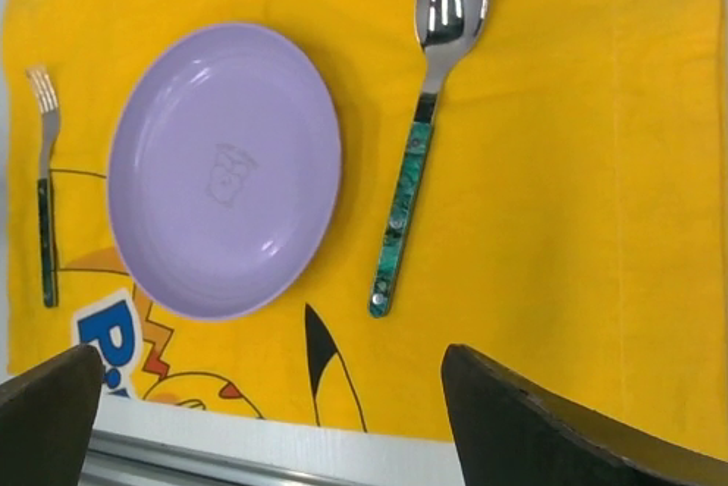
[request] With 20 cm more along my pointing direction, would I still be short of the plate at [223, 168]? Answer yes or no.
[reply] yes
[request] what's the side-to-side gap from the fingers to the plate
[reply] left by 3.8 cm
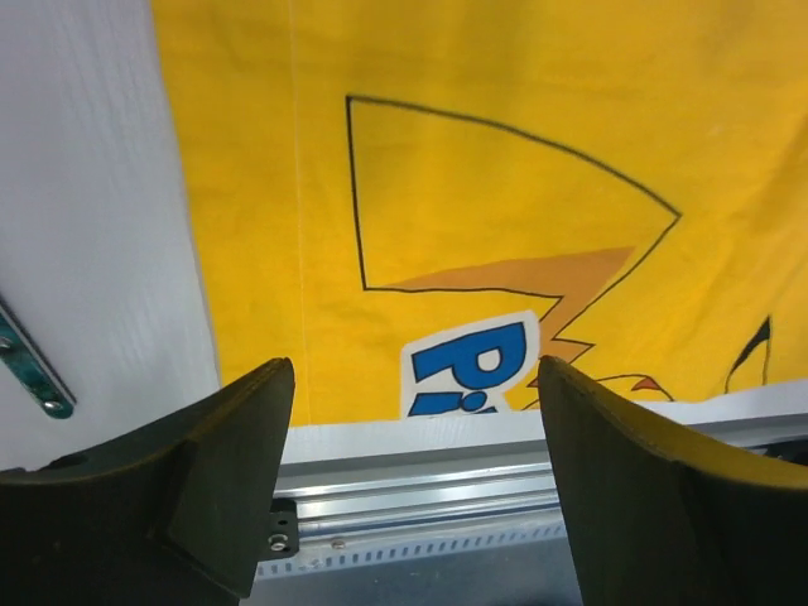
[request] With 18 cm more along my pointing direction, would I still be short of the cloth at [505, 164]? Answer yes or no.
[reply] no
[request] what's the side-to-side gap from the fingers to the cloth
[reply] right by 3.7 cm
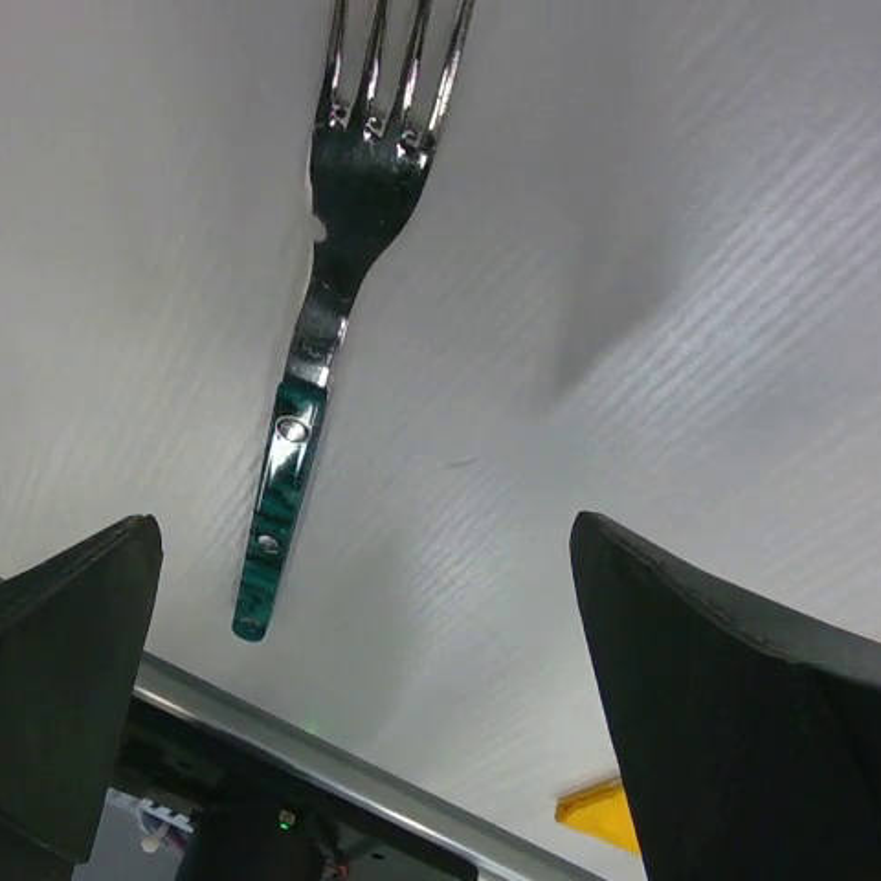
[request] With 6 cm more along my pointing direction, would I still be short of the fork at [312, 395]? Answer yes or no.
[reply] no
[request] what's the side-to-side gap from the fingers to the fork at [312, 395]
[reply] left by 1.2 cm
